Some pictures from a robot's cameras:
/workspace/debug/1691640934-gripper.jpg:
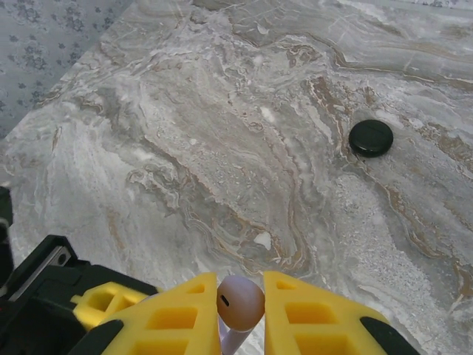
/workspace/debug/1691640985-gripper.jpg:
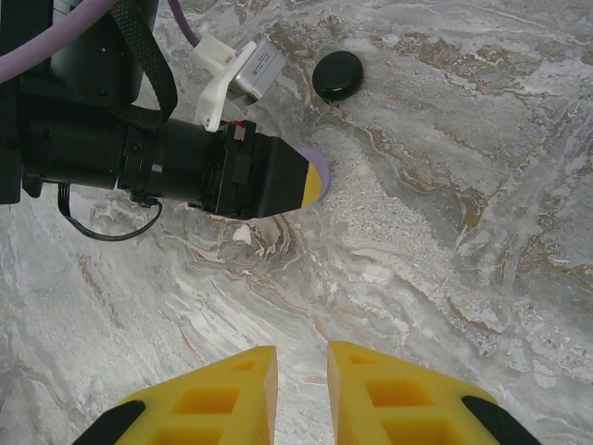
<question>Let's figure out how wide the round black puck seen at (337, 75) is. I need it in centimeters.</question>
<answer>4.9 centimetres</answer>
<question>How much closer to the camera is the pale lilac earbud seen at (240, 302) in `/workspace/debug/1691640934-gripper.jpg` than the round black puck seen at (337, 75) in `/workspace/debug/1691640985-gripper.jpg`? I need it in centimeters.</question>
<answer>25.3 centimetres</answer>
